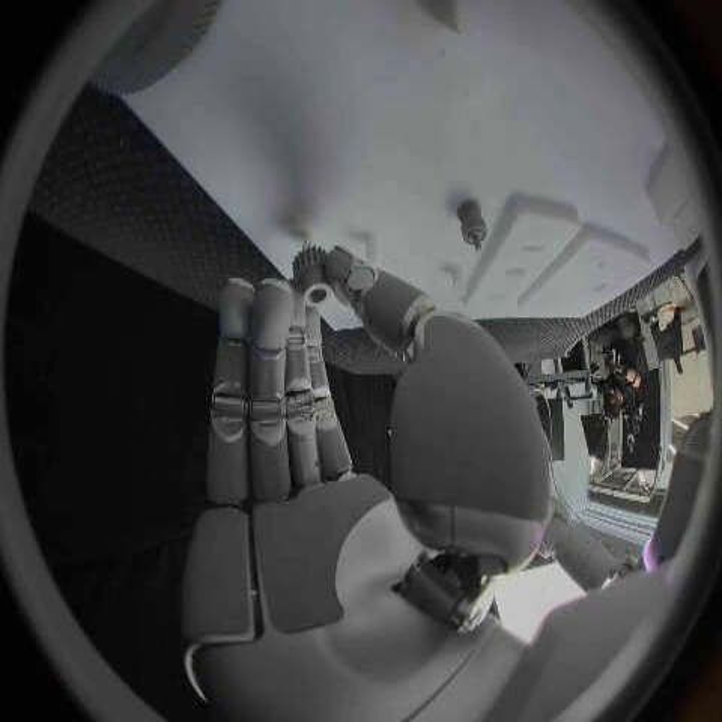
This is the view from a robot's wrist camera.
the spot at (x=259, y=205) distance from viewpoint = 9 centimetres
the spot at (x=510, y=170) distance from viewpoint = 6 centimetres
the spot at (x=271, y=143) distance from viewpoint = 6 centimetres
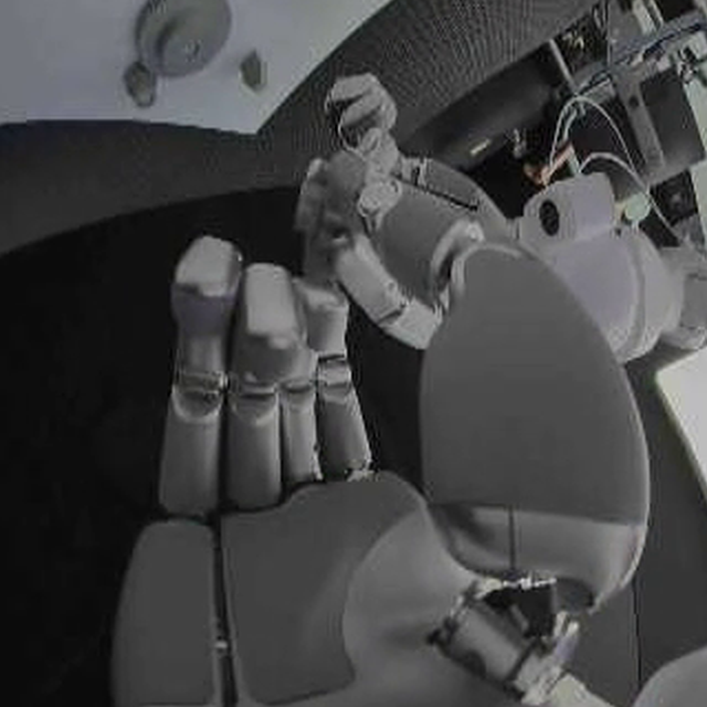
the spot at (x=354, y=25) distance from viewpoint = 20 centimetres
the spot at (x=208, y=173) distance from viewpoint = 31 centimetres
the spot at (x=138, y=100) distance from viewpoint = 13 centimetres
